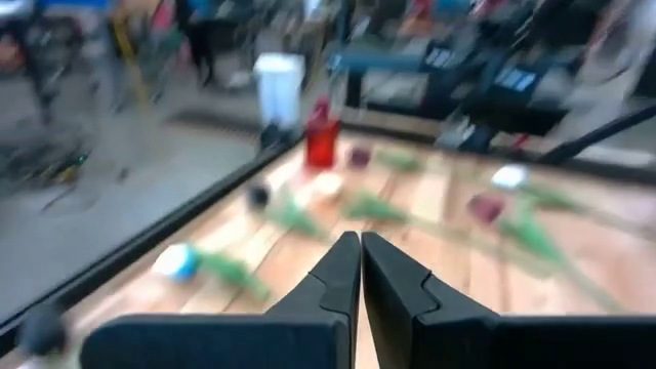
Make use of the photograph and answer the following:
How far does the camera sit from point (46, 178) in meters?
2.297

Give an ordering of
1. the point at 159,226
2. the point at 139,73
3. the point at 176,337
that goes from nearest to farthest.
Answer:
1. the point at 176,337
2. the point at 159,226
3. the point at 139,73

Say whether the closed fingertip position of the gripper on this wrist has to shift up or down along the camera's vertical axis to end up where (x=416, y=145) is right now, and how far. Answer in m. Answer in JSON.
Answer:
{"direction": "up", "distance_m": 0.114}

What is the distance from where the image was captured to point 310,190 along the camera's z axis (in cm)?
54.3

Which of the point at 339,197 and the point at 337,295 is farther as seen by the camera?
the point at 339,197

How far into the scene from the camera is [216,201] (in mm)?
496

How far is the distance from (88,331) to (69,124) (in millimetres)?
3616

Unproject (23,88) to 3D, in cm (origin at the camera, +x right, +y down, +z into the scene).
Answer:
(-310.6, -99.9, 331.1)

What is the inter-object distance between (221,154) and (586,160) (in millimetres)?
2560

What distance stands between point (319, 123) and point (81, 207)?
6.838 ft

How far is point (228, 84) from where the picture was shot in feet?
15.020

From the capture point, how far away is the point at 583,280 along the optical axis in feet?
1.250

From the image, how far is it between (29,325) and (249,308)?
185 millimetres

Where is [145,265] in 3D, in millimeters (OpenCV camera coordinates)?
(-210, 88, 371)

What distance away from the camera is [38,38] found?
2549 mm

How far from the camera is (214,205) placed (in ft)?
1.610

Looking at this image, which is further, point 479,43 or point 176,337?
point 479,43

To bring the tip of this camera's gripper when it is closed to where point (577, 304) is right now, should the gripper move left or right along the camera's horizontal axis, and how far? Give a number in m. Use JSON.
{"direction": "right", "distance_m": 0.251}

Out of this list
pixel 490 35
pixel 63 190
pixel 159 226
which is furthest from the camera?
pixel 63 190

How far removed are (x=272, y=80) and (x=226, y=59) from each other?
194.5cm

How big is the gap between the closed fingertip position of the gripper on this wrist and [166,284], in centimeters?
31.5

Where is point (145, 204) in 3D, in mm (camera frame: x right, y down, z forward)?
(-1157, 104, 2049)

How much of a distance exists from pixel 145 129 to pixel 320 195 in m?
3.315

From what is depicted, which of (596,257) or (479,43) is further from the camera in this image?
(479,43)

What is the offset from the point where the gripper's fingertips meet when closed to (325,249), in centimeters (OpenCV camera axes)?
(-1.7, 5.8, 30.5)

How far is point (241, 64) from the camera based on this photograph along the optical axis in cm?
476.3

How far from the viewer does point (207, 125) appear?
11.101ft
